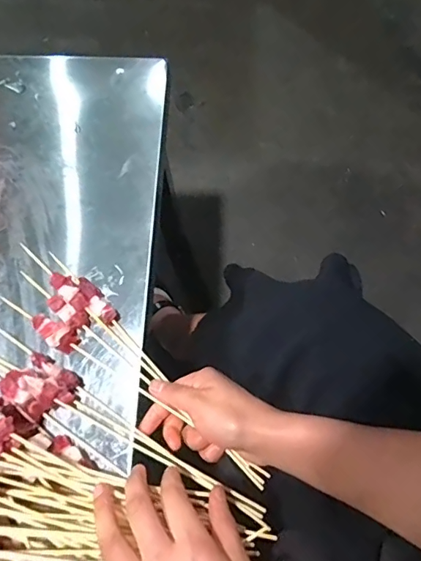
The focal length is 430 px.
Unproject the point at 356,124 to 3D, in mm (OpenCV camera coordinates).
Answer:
(410, -442, 1125)

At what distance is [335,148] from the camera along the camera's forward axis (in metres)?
1.16

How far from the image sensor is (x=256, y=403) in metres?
0.38

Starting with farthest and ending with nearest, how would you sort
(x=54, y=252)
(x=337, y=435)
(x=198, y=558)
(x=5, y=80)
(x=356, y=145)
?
(x=356, y=145), (x=5, y=80), (x=54, y=252), (x=337, y=435), (x=198, y=558)

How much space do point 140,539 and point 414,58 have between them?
1.43m

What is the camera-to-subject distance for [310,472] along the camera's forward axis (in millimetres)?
354

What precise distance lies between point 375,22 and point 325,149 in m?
0.61

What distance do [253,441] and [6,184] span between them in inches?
14.92

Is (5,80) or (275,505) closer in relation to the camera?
(275,505)

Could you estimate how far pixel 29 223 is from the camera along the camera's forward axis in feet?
1.58

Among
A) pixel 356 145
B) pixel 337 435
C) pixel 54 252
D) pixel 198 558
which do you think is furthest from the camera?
pixel 356 145

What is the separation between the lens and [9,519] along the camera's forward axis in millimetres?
349

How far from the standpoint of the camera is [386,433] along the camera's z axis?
34.6 cm

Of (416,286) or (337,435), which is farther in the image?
(416,286)

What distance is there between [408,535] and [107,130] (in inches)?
19.20

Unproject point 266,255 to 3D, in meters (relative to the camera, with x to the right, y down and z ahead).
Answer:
(0.148, -0.073, 1.097)

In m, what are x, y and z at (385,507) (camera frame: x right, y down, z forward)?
(0.130, 0.161, 0.338)

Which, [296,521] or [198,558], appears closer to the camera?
[198,558]

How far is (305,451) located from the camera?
348 mm

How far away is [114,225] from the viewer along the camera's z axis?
47.7 centimetres

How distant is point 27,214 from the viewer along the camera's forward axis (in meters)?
0.48

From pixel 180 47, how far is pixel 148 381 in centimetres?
117.5

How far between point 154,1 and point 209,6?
8.05 inches
